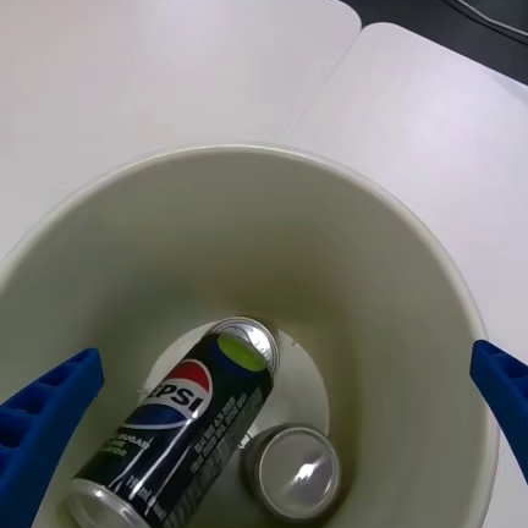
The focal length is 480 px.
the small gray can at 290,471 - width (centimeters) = 5.3
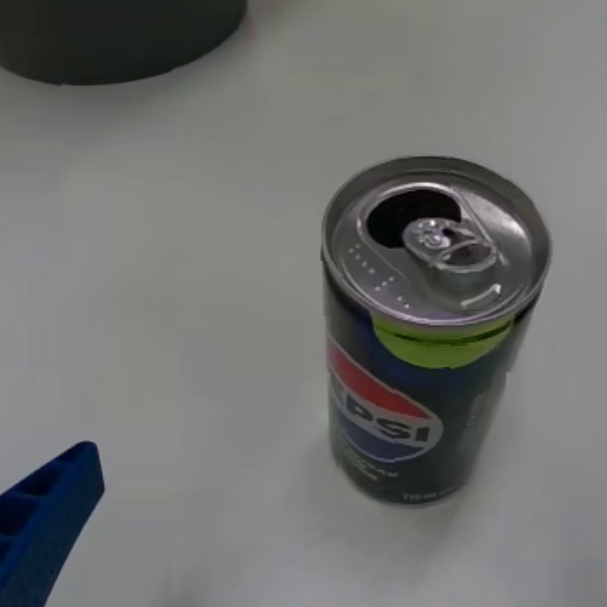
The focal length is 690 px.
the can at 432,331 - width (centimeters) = 4.8
